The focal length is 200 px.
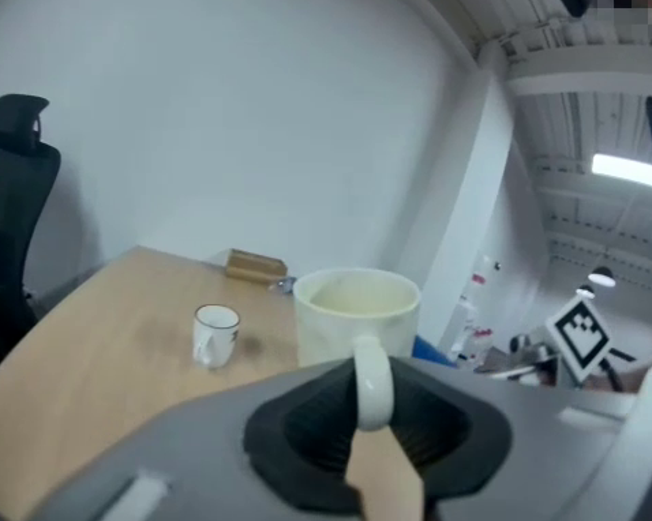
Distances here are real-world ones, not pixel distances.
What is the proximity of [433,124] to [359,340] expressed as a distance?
4.605ft

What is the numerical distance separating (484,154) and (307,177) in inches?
42.81

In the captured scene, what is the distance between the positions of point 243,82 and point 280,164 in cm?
36.0

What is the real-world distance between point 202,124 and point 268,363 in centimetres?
81.5

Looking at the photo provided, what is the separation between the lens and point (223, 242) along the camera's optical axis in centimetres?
80.2

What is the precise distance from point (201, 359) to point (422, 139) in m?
1.359

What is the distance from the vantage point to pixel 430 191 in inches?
43.37

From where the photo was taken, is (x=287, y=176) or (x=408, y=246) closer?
(x=287, y=176)

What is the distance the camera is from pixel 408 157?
1.017 metres

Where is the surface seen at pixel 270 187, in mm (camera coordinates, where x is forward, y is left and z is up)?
(812, 230, 295)

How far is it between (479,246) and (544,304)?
428.5 cm

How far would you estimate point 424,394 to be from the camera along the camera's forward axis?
0.067m

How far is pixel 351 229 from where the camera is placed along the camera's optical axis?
1014 millimetres

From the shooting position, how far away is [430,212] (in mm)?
1077

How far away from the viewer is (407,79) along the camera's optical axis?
0.852 meters

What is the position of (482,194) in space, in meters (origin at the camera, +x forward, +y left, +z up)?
(1.032, -0.971, 0.426)

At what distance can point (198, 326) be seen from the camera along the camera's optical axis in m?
0.310

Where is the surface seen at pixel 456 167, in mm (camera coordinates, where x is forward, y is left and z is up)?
(971, -735, 548)

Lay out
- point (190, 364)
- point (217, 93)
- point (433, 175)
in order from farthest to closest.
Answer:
1. point (433, 175)
2. point (217, 93)
3. point (190, 364)

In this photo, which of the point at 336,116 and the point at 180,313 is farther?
the point at 336,116

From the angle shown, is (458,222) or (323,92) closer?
(323,92)

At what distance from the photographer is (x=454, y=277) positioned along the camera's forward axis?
3.720 feet

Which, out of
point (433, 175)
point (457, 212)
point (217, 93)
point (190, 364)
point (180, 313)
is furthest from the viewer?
point (433, 175)
